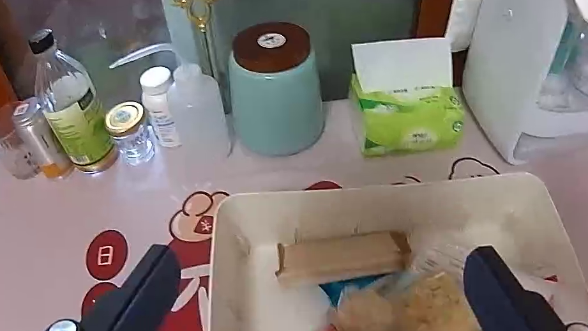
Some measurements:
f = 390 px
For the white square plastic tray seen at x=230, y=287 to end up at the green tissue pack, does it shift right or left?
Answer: right
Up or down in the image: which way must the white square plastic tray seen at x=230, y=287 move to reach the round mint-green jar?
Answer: up
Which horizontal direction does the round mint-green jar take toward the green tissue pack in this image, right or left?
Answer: right
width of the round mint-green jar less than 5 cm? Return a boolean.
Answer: False
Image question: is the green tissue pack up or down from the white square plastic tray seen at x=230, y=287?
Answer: up
